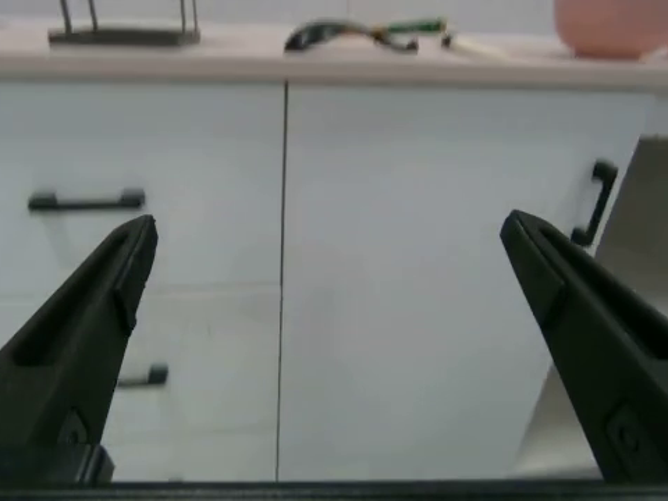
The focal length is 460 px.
I want the one farther from the camera, pixel column 594, row 274 or pixel column 61, row 188.
Answer:
pixel column 61, row 188
How far is it from pixel column 542, row 436 over to pixel column 594, row 274? Round it.
Answer:
around 0.89 metres
In this photo, does pixel column 233, row 315 lie less than 0.3 metres from the point the shot was taken from?
Answer:
nope
How much is the distance from pixel column 383, row 170 to pixel column 61, row 188? Round it.
Answer:
around 0.32 metres
Which one is farther, camera-wise: pixel column 383, row 170 or pixel column 227, row 67?
Answer:
pixel column 383, row 170
